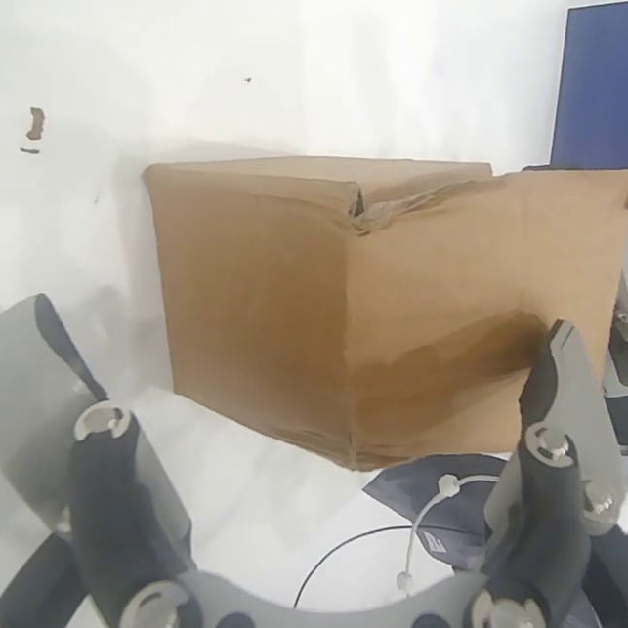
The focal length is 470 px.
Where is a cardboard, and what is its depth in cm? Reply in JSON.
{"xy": [359, 312], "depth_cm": 10.8}
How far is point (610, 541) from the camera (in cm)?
8.2
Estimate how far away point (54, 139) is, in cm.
12.4
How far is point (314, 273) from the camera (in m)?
0.11
